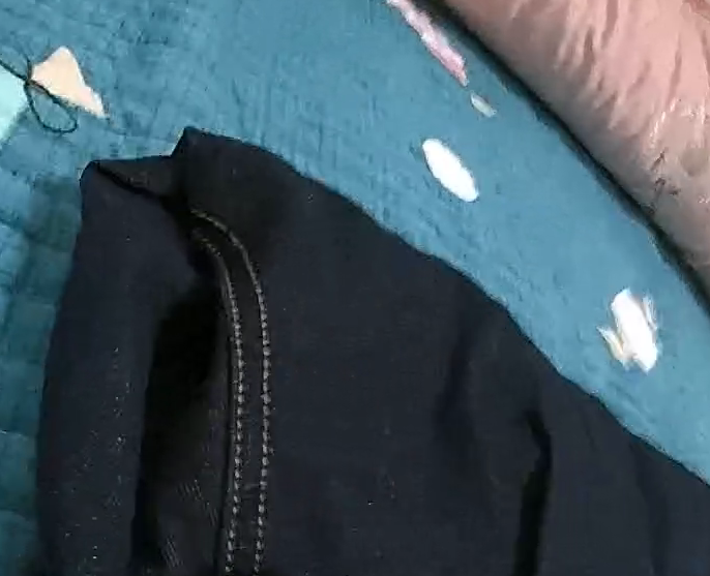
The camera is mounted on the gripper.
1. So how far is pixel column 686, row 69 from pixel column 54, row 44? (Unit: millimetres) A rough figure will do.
534
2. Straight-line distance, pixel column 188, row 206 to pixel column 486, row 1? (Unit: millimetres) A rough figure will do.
401
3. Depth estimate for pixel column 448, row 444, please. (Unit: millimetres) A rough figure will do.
174
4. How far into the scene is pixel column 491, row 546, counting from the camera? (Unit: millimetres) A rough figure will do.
169
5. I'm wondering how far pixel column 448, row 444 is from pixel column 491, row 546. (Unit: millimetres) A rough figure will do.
32
